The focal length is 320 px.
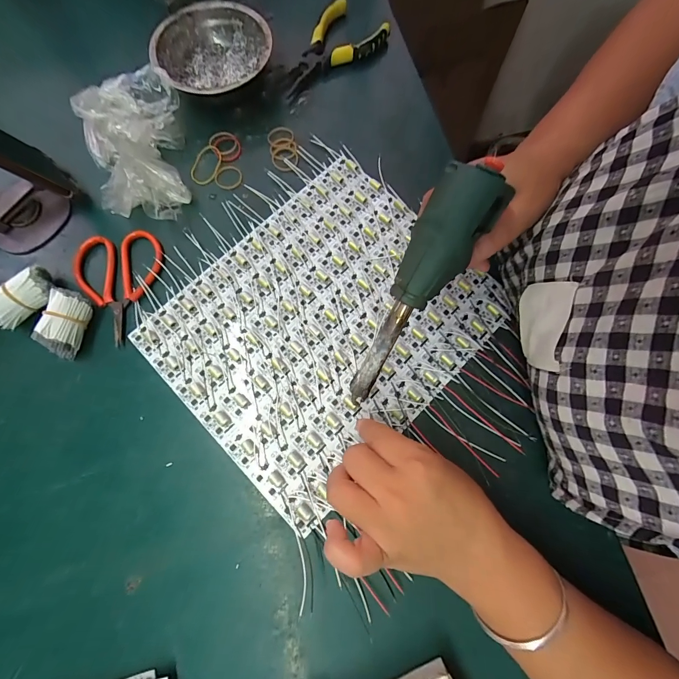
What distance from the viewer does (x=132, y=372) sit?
11.83 inches

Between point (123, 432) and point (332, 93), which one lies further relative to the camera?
point (332, 93)

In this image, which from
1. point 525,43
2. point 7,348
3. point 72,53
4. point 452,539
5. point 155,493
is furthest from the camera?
point 525,43

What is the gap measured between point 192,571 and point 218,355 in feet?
0.577

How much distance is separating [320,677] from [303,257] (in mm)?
346

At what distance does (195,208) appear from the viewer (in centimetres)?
34.2

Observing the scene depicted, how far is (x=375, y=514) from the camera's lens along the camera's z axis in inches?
7.83

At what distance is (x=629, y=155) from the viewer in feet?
0.607

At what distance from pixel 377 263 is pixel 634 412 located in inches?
8.87

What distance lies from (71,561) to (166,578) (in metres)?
0.079

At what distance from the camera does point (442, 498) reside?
197 mm

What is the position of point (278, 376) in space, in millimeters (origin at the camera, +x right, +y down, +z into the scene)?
(-56, 34, 296)

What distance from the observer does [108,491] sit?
0.901 feet

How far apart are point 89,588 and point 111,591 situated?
1.8cm

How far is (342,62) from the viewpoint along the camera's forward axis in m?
0.368

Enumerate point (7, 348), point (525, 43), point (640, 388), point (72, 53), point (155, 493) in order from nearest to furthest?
point (640, 388) < point (155, 493) < point (7, 348) < point (72, 53) < point (525, 43)

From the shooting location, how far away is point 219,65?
0.354 metres

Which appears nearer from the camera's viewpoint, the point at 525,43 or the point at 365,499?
the point at 365,499

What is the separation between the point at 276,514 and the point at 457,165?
286 millimetres

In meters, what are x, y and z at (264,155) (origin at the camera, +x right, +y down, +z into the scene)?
(-0.082, -0.200, 0.352)

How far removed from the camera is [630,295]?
175 millimetres

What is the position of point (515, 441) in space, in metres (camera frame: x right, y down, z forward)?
(0.151, 0.088, 0.277)
